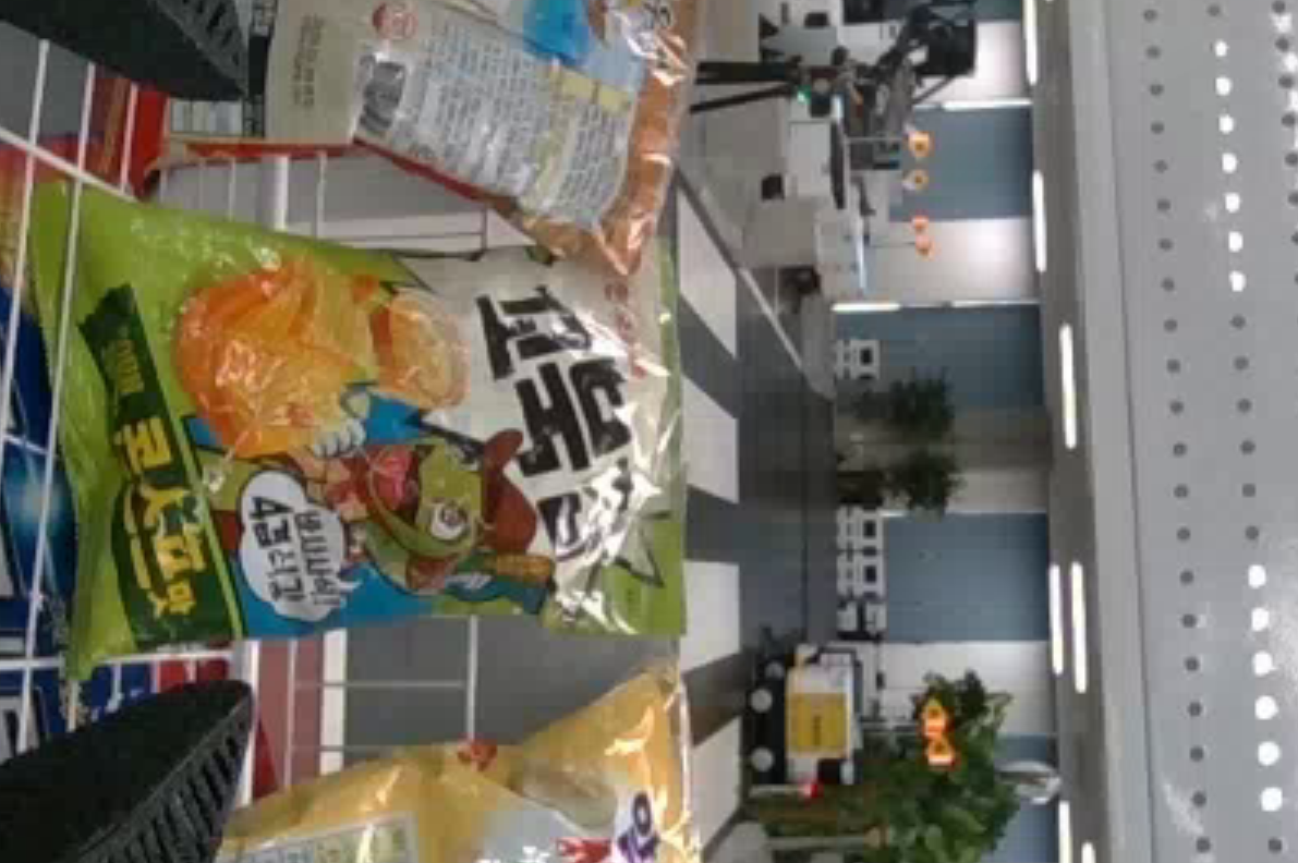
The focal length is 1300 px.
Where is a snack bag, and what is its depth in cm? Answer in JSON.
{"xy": [322, 439], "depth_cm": 43.0}
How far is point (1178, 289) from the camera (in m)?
0.50
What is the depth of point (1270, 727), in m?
0.47
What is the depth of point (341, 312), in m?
0.45
